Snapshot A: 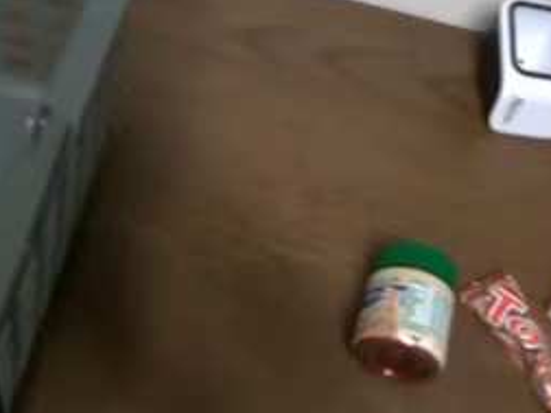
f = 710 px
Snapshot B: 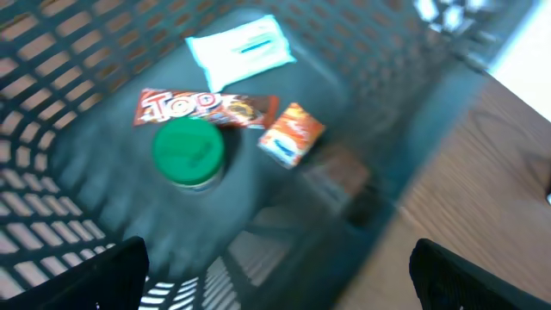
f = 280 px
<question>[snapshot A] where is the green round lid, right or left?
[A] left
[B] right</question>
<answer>[B] right</answer>
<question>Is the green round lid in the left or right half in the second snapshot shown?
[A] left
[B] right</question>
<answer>[A] left</answer>
